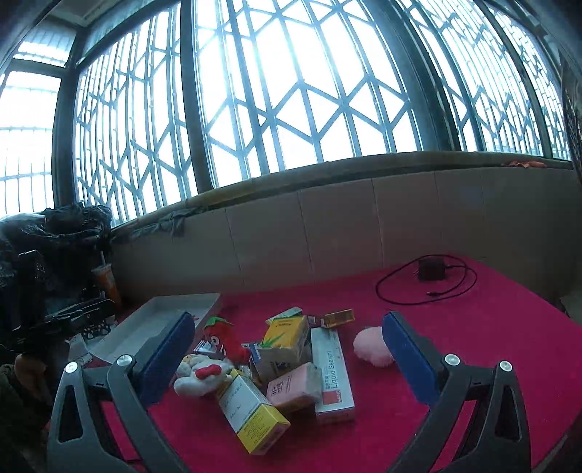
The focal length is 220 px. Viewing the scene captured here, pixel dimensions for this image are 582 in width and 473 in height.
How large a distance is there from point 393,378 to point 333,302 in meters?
0.27

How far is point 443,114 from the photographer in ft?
1.83

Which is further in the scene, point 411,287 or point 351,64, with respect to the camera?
point 351,64

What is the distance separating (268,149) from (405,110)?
0.56 m

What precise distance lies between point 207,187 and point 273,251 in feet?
1.07

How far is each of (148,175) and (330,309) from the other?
877 mm

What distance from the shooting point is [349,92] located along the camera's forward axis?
2.185 feet

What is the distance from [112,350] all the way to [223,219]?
0.45 metres

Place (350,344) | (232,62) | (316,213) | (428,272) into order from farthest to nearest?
(232,62) → (316,213) → (428,272) → (350,344)

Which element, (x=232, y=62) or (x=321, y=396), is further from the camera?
(x=232, y=62)

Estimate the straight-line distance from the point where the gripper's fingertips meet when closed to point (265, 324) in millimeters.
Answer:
366

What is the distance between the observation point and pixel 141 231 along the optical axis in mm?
599

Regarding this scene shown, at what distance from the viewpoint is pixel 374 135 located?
70.2cm

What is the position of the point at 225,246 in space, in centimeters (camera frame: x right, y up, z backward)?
(-16.9, 0.0, -59.0)

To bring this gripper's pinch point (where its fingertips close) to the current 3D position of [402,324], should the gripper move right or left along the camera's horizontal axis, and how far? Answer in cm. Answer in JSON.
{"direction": "right", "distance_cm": 5.1}

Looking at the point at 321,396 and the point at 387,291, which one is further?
the point at 387,291

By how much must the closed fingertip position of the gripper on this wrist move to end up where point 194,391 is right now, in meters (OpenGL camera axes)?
(-0.113, -0.137, -0.081)

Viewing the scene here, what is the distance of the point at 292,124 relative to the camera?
0.71 meters

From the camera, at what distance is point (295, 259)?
1.909 ft

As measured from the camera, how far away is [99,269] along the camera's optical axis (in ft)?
1.75

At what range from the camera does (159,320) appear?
53.3cm

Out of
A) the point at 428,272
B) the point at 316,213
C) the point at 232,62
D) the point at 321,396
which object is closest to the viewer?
the point at 321,396

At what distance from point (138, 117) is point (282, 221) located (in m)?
0.86

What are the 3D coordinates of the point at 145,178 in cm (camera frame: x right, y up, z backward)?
(-61.6, 29.4, -79.3)

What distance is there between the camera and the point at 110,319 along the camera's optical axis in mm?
485

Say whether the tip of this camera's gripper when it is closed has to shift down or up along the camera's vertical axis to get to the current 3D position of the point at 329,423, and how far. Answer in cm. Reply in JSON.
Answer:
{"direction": "down", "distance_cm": 16.3}

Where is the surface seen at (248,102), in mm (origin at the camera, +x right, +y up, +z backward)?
(-144, 518, -679)
